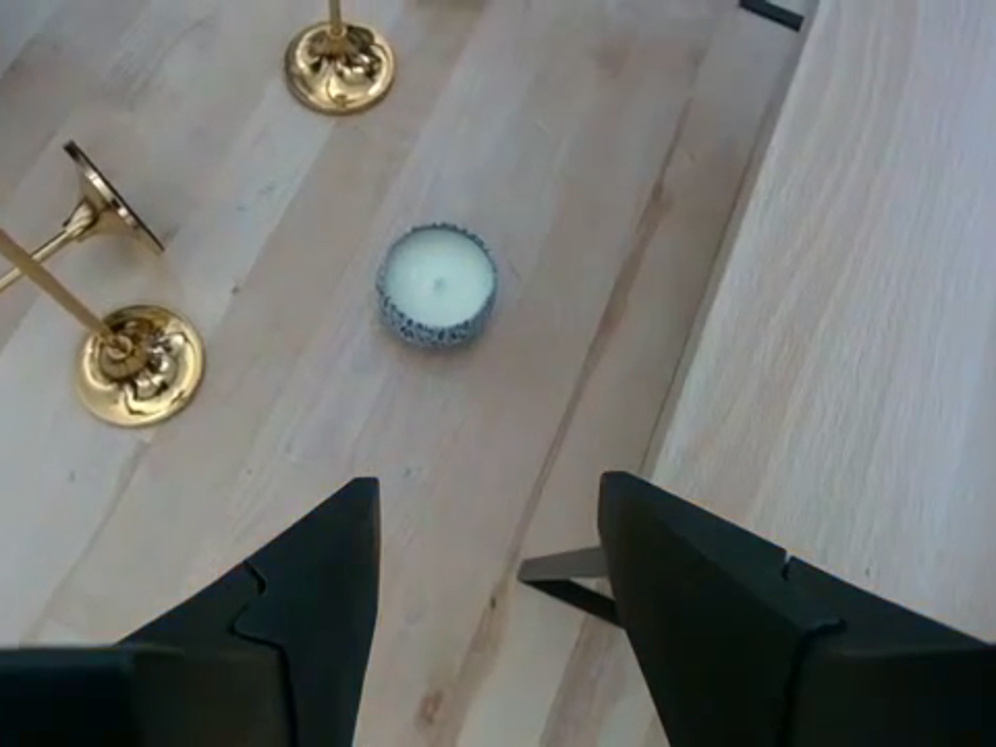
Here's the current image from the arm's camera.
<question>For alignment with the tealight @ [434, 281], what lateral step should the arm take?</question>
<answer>left: 5 mm</answer>
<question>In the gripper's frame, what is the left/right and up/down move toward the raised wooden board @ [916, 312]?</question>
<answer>right: 157 mm; up: 0 mm</answer>
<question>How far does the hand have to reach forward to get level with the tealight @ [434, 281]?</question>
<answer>245 mm</answer>
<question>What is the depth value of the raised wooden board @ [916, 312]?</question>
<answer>225 mm</answer>
